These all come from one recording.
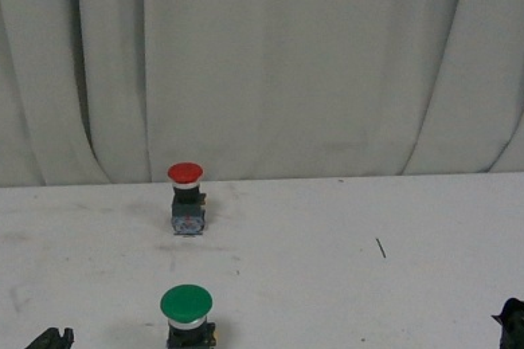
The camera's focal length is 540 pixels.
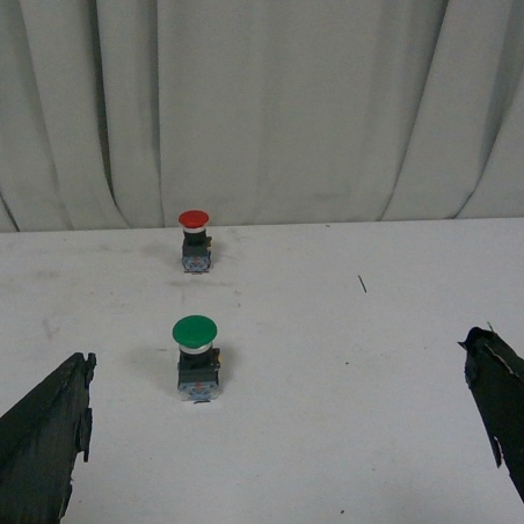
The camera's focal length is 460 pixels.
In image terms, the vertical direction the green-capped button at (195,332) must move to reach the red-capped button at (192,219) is up.
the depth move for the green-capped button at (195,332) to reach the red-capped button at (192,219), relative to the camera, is farther
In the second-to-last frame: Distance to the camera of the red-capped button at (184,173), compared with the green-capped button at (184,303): farther.
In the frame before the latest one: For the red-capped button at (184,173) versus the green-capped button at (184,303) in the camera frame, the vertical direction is up.
